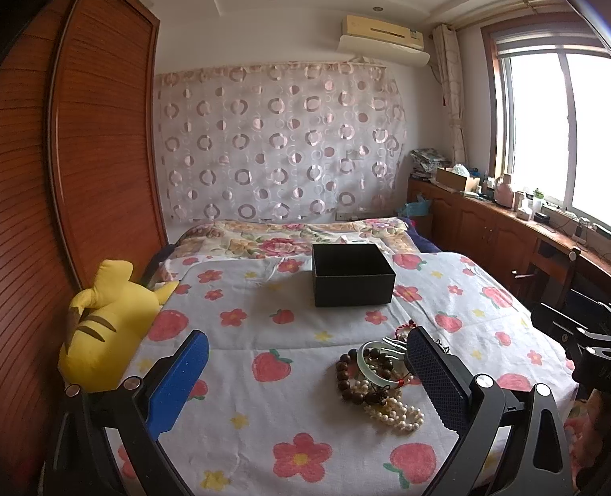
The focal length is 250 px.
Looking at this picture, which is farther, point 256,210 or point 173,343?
point 256,210

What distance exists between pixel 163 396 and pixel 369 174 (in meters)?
2.362

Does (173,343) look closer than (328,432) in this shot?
No

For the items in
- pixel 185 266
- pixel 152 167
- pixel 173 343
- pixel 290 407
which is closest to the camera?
pixel 290 407

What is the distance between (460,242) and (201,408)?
1.918 metres

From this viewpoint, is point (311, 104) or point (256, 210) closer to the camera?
point (311, 104)

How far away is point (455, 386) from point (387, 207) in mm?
2453

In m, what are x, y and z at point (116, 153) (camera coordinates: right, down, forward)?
(-0.796, -0.416, 0.750)

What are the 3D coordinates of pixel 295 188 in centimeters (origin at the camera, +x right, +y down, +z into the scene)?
(-8.8, -54.5, 220.0)

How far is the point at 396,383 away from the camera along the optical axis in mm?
221

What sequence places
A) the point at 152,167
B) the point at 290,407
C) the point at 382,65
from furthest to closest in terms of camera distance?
the point at 382,65 → the point at 152,167 → the point at 290,407

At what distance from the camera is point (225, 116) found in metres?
1.843

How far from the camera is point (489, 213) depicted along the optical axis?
1291mm

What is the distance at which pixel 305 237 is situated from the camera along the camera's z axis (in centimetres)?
140.8

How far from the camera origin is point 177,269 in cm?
94.9

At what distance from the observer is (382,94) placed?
1905 millimetres

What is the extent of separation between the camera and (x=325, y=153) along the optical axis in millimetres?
2102

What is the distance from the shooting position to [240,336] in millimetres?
324

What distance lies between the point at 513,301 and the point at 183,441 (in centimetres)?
59.0

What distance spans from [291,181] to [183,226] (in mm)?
1123

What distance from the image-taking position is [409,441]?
16.9cm

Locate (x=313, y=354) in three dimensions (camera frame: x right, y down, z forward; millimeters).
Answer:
(10, 137, 294)

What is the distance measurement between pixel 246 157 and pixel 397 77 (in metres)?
1.679
